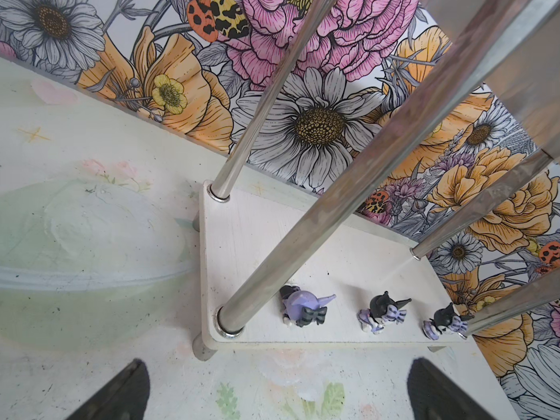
- What do the fingertips have to move, sideways, up/down and forward/back, to reach the metal corner post at [512, 13], in cm? No need to be exact.
- Right: 8 cm, up: 11 cm, forward: 5 cm
